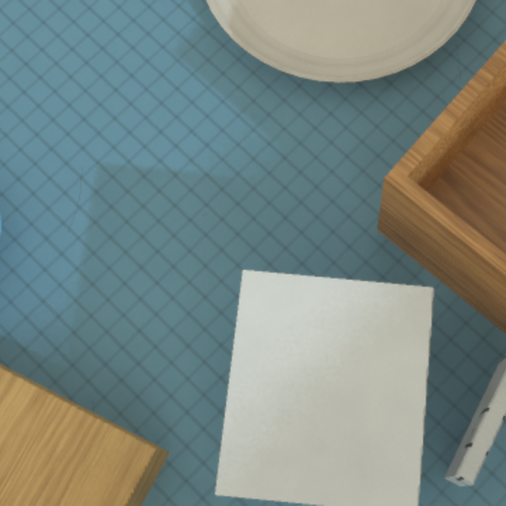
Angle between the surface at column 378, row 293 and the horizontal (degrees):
0
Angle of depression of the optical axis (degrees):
75
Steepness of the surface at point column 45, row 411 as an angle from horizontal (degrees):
0
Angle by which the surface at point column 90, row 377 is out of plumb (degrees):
90
